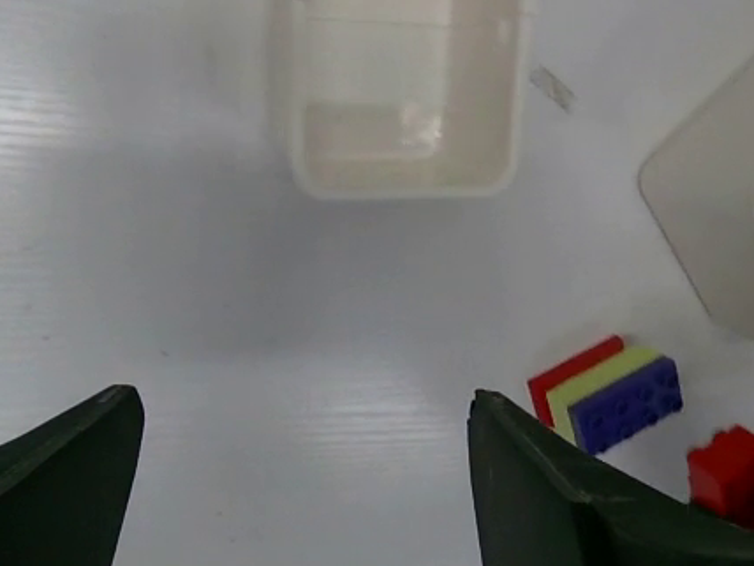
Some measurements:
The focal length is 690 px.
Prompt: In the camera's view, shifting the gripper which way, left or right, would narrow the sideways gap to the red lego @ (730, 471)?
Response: right

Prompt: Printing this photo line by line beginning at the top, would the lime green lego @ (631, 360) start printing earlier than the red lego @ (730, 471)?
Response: yes

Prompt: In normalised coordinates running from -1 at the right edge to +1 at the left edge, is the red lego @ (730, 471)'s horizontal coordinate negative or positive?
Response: negative

